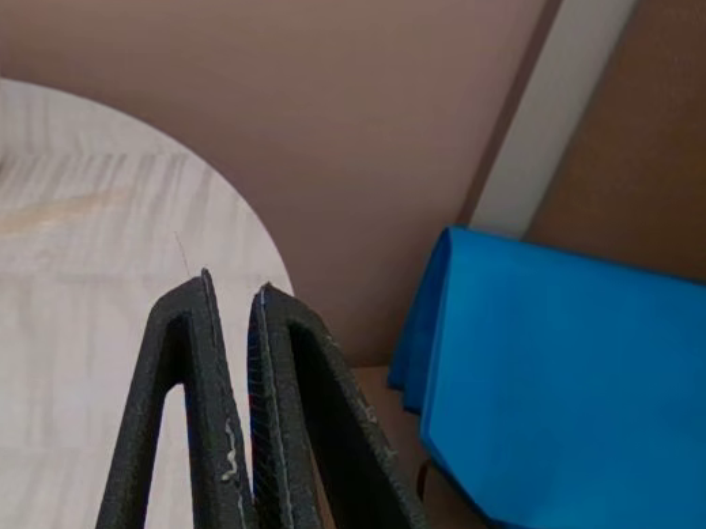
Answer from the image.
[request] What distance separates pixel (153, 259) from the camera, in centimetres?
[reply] 51 centimetres
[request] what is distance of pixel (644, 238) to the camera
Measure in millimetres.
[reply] 837 millimetres
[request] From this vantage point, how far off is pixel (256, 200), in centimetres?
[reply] 85 centimetres
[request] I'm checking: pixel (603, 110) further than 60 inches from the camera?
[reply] no
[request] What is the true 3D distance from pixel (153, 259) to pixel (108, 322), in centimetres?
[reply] 6 centimetres
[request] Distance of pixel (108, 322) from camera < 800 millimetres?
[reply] yes
